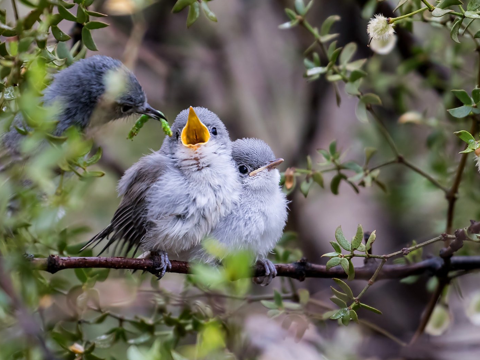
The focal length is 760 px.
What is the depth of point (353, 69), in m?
0.229
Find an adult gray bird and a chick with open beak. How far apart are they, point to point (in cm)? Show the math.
Adult gray bird: pixel (74, 107), depth ≈ 25.7 cm
Chick with open beak: pixel (176, 191), depth ≈ 23.7 cm
Difference across the image ≈ 4.5 cm
Depth difference = 25.7 − 23.7 = 2.0 cm
Total distance = √(difference across the image² + depth difference²) = √(4.5² + 2.0²) = 4.9 cm
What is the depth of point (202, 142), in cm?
24.8
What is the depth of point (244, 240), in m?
0.234
